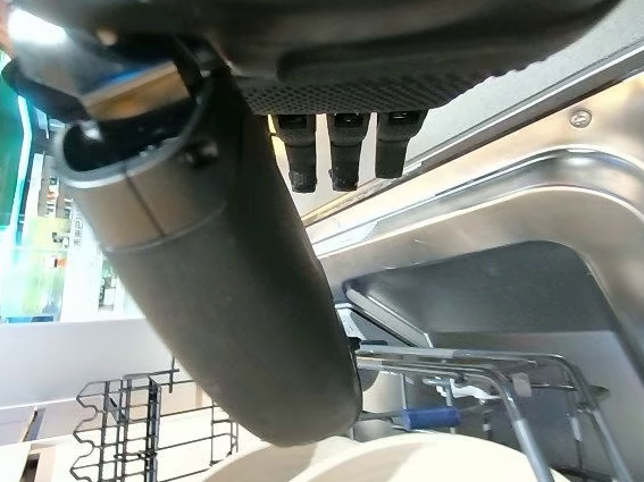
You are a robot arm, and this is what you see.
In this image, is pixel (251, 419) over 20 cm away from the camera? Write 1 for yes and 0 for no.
0
